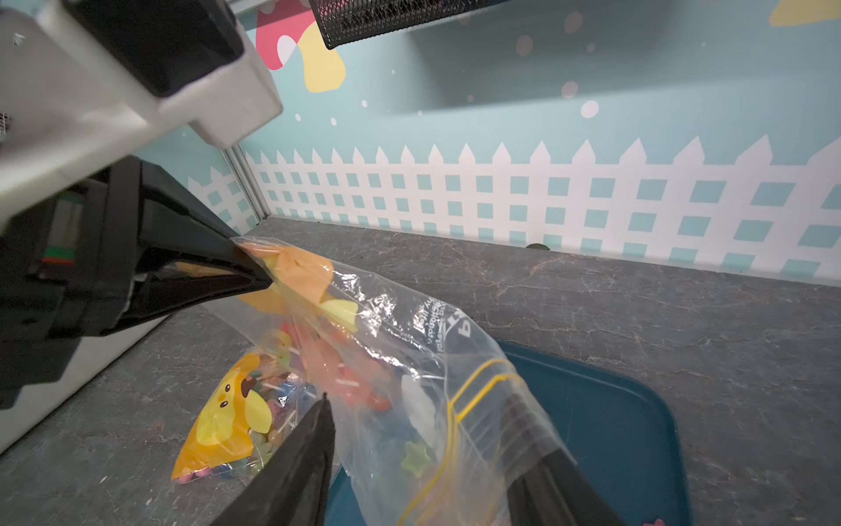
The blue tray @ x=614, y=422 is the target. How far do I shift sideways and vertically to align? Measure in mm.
right 192, down 174

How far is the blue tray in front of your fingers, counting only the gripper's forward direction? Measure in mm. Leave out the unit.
125

